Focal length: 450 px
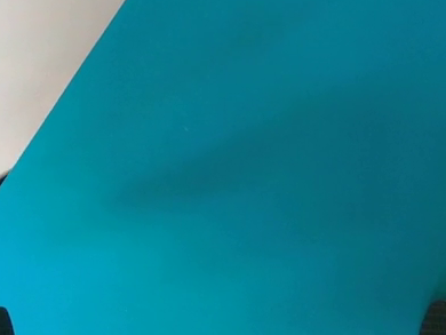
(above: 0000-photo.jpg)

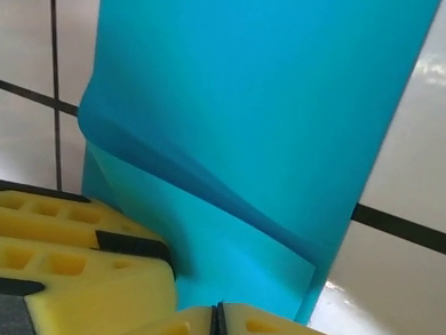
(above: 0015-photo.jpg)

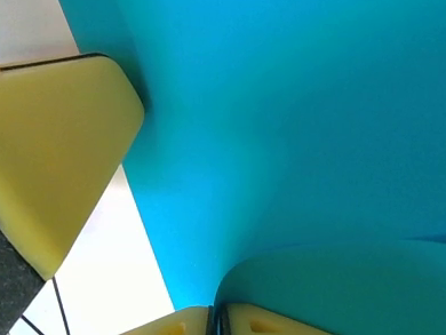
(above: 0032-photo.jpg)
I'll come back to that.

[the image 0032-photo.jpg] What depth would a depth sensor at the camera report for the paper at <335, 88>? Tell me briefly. The z-distance from the camera to the paper at <335, 88> is 63 millimeters.
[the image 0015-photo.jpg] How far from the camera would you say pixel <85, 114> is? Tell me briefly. The distance between the lens and pixel <85, 114> is 153 millimeters.
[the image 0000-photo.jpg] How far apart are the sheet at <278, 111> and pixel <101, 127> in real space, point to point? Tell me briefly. The sheet at <278, 111> and pixel <101, 127> are 46 millimeters apart.
